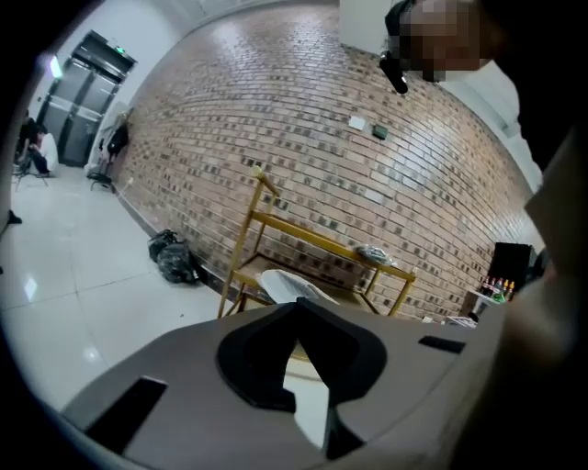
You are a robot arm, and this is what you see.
Is the surface at [176, 204] more remote from the camera than the surface at [332, 255]?
A: Yes
B: No
Answer: A
the depth at the surface at [219, 172]?
A: 842 millimetres
B: 1390 millimetres
C: 510 millimetres
D: 2296 millimetres
Answer: A
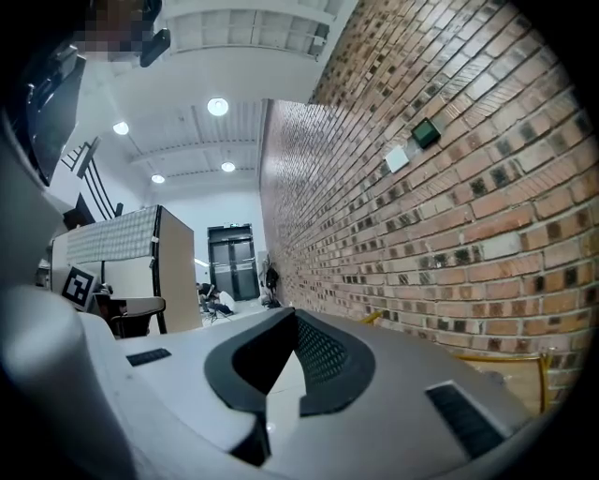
Is the surface at [310, 294] more remote from the camera than the surface at [173, 169]?
A: Yes
B: No
Answer: B
the depth at the surface at [203, 160]?
A: 4537 millimetres
B: 7449 millimetres
C: 2764 millimetres
Answer: A
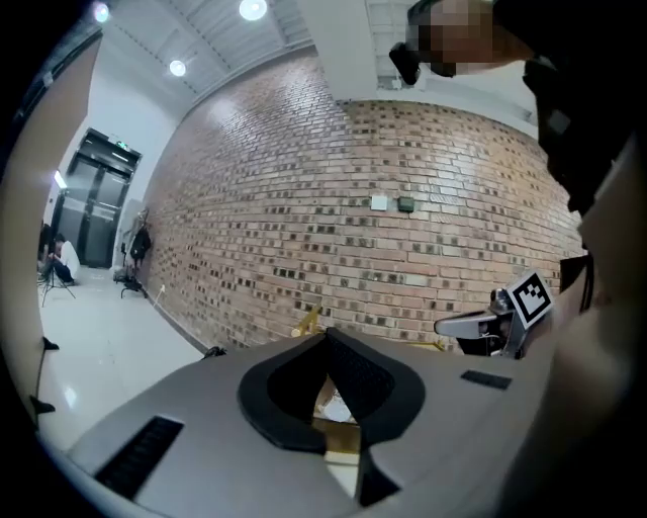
Is the surface at [404, 297] more remote from the camera than the surface at [213, 201]?
A: No
B: Yes
Answer: A
the depth at the surface at [247, 145]?
A: 1231 millimetres
B: 566 millimetres
Answer: A
